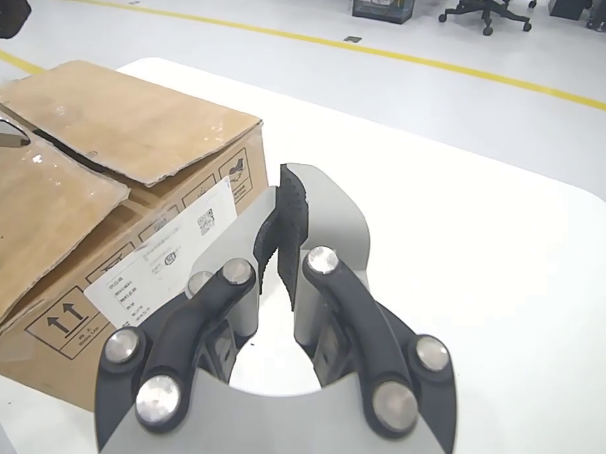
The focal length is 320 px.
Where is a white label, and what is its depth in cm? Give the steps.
Pixel: (154, 273)
Endpoints: (103, 314), (235, 207)
Size in the image = sqrt((235 - 103)**2 + (314 - 207)**2) = 170 px
Actual size ~ 12.5 cm
Distance from the camera = focal length * actual size / size in the image = 320 * 12.5 / 170 = 23.5 cm
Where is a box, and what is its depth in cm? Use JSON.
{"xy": [6, 235], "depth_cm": 19.1}
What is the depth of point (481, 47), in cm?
218.3
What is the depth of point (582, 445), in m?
0.218
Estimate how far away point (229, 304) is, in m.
0.079
